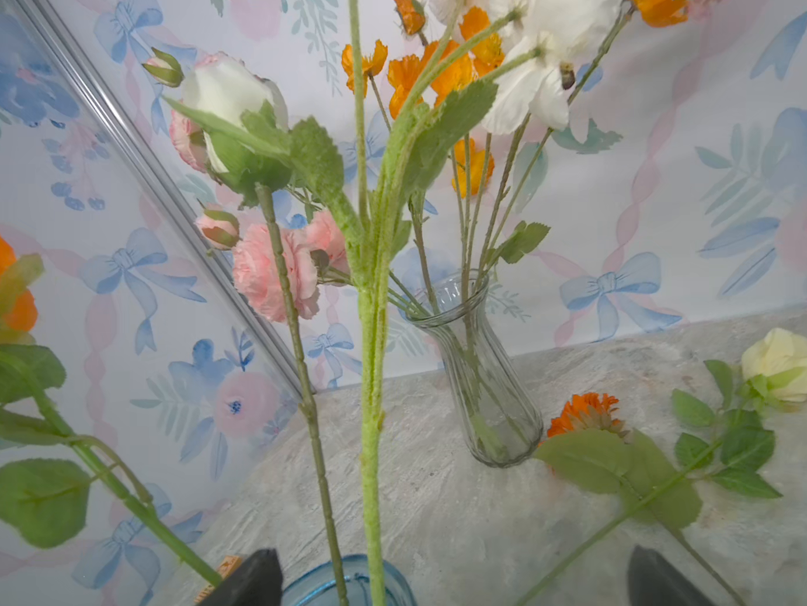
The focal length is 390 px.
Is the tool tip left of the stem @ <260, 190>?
No
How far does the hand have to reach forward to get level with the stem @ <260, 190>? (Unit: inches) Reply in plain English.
The approach-axis offset between the TCP and the stem @ <260, 190> is 6 in.
